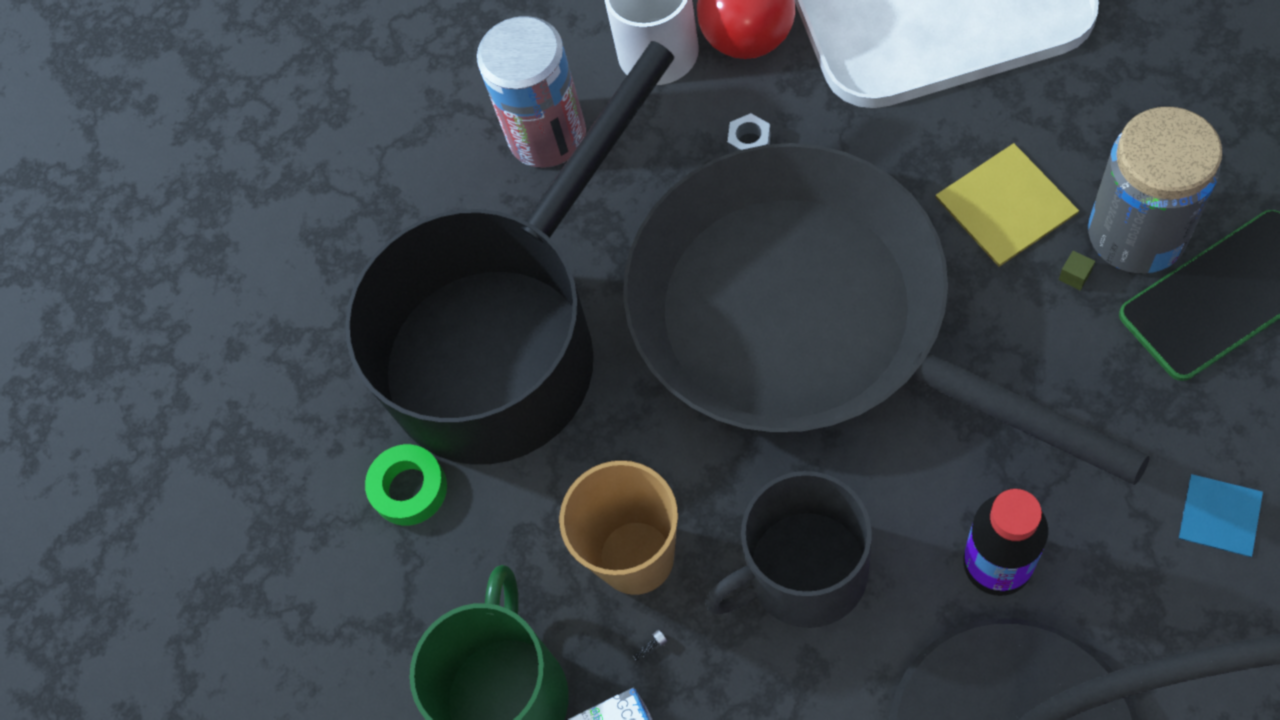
Point (913, 81) is more remote from the camera than the tile at (1221, 515) by 17.3 centimetres.
The distance of the pan at (809, 300) from the nut at (746, 128) is about 16.2 centimetres.
The can at (532, 90) sits 109.3 centimetres from the camera.
distance from point (502, 459) to the can at (532, 90) is roughly 27.9 centimetres
The distance separating point (1110, 468) and the tile at (1221, 515) is roughly 10.6 centimetres.
Looking at point (1110, 468) and point (1211, 115), the camera sits closer to point (1110, 468).
A string stretched from point (770, 278) to point (545, 638) would measure 32.4 centimetres.
